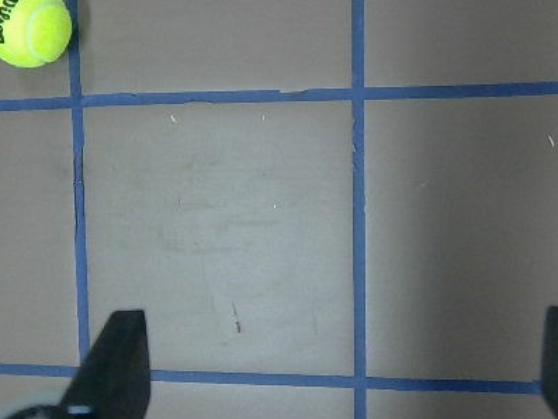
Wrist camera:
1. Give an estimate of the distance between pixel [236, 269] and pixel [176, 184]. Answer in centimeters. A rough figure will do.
roughly 9 centimeters
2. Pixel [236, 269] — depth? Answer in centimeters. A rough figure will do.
roughly 55 centimeters
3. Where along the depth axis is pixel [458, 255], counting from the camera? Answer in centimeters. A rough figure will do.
roughly 52 centimeters
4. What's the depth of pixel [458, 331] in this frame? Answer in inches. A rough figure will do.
roughly 21 inches
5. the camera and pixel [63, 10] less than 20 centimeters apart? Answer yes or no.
no
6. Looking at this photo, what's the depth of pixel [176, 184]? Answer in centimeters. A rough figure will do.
roughly 55 centimeters
